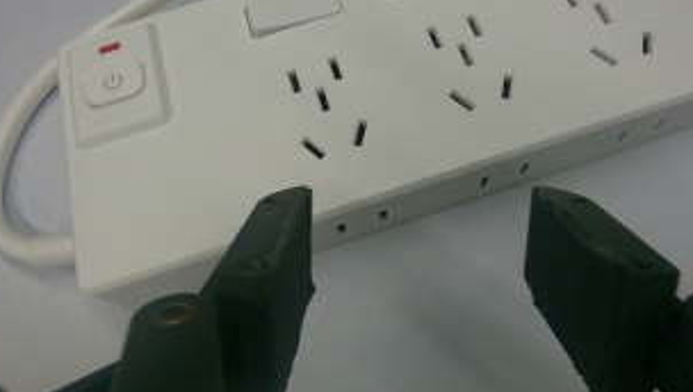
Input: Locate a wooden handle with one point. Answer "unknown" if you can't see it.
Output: unknown
Input: How far is the spot at pixel (x=208, y=160) from where the picture was taken? (Unit: cm) Round it.
Output: It's roughly 14 centimeters from the lens.
Input: Depth estimate for the power strip located at (x=429, y=69), please. (Unit: cm) Round it. Answer "unknown" if you can't see it.
Output: Somewhere near 14 centimeters.
Input: Please tell me the depth of the spot at pixel (x=536, y=338) as seen from the camera. (Unit: cm) Round it.
Output: It's 13 centimeters away.
Input: Give a pixel on the square power button, and its distance along the optical axis in cm. Answer "unknown" if you can't see it.
Output: (x=119, y=85), 15 centimeters
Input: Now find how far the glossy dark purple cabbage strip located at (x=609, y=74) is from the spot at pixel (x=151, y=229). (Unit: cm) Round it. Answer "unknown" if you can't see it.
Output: unknown
